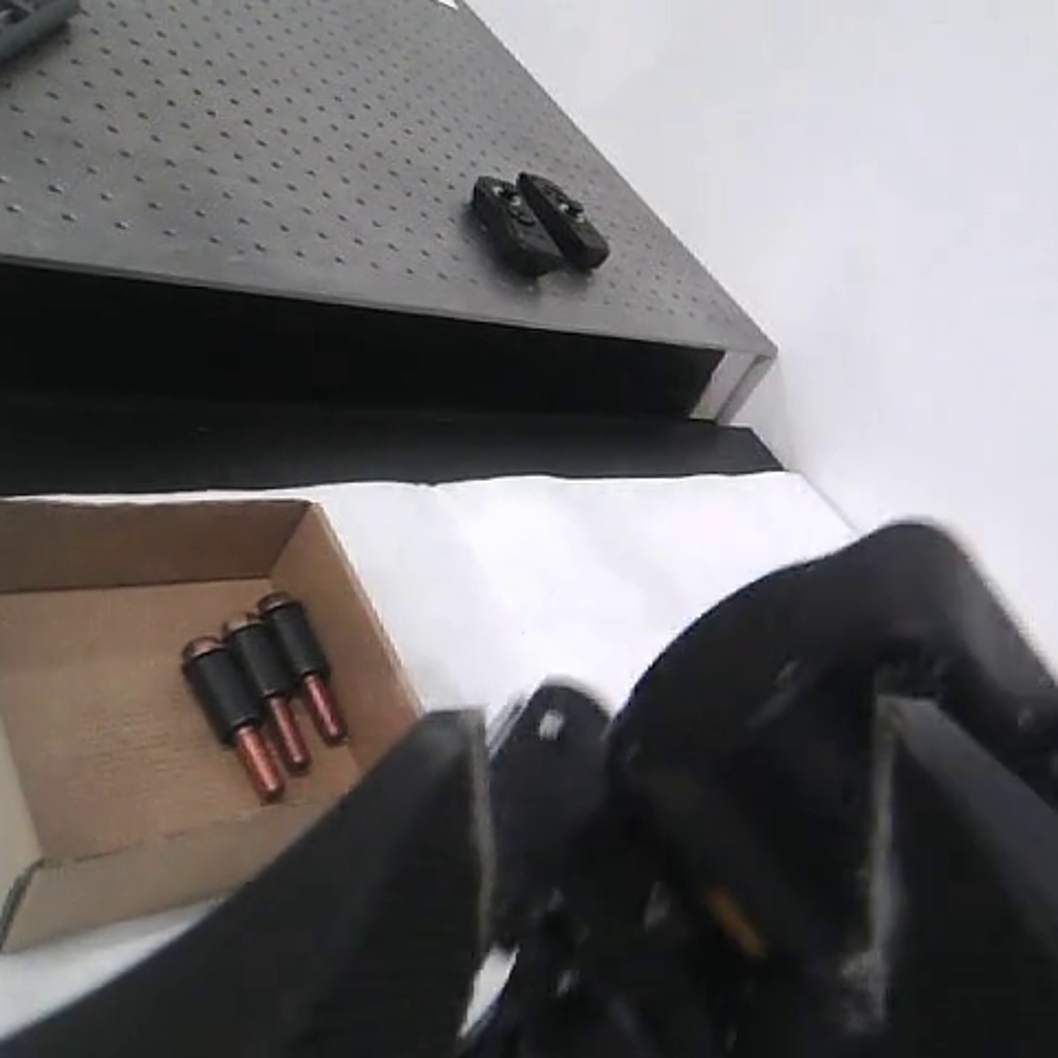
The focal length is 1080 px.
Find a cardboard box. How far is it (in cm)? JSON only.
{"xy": [109, 810], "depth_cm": 39.1}
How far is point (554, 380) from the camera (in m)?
0.76
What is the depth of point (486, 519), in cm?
62.7
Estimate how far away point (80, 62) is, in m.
0.64
